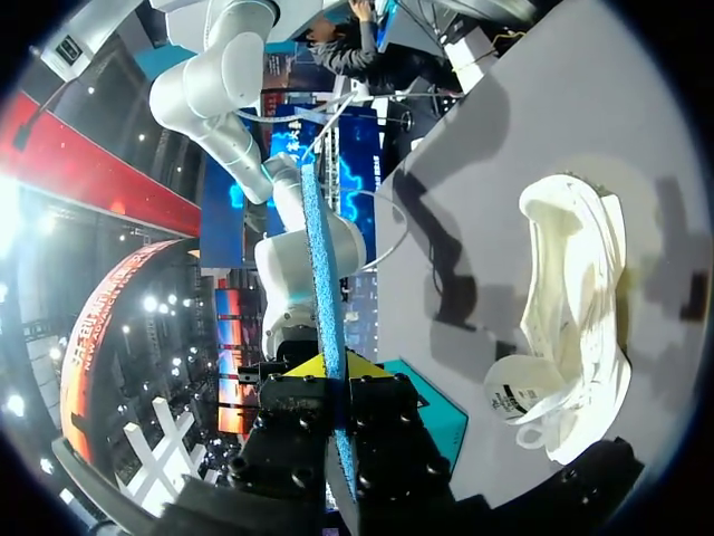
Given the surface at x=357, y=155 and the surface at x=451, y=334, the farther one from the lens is the surface at x=357, y=155.
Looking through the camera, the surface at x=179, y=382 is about four hundred forty-three centimetres away.
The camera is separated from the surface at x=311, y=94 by four hundred fifty-seven centimetres.
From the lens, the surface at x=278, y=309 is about thirty-three centimetres away.
